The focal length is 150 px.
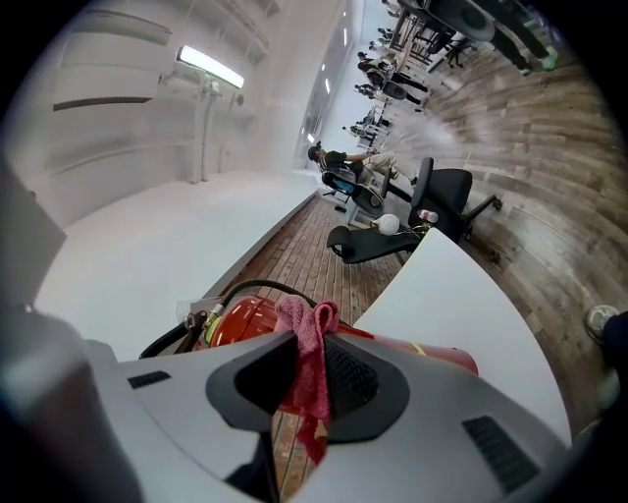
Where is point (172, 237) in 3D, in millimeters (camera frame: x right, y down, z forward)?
(-815, -133, 690)

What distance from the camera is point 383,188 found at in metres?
1.071

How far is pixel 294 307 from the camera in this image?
0.110 meters

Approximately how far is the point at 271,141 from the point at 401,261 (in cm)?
333.0

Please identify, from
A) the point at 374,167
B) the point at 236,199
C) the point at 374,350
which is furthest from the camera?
the point at 374,167

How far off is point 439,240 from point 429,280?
12.4 cm

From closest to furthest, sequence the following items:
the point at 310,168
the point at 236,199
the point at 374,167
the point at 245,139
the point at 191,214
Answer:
the point at 191,214 → the point at 236,199 → the point at 374,167 → the point at 245,139 → the point at 310,168

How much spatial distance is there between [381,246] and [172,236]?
1.280 meters

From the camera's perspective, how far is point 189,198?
114.4 centimetres

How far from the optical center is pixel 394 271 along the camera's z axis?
137.9 cm

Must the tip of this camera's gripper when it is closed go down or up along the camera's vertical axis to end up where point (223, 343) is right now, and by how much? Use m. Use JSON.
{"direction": "down", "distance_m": 0.037}

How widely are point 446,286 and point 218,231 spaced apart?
3.684ft

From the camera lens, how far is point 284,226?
147.6 centimetres

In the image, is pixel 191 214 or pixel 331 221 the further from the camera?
pixel 331 221

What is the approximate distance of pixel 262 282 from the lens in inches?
11.21

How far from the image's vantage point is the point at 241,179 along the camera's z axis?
2106mm

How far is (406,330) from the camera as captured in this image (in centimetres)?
37.8

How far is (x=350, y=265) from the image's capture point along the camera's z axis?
1230 millimetres

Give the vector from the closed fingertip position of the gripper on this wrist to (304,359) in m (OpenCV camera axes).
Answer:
(0.003, 0.018, -0.012)

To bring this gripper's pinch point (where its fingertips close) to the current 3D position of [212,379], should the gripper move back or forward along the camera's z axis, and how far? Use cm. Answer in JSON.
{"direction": "back", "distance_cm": 6.4}

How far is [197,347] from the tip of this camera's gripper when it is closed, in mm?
168

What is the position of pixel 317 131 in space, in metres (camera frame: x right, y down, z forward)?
(0.264, -4.432, 4.187)

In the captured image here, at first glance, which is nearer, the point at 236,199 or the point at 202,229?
the point at 202,229

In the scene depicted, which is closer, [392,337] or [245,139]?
[392,337]

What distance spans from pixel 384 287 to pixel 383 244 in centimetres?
41.7

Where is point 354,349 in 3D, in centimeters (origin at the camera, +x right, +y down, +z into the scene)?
(2.5, 5.1, 7.5)

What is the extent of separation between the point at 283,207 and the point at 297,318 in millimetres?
1524
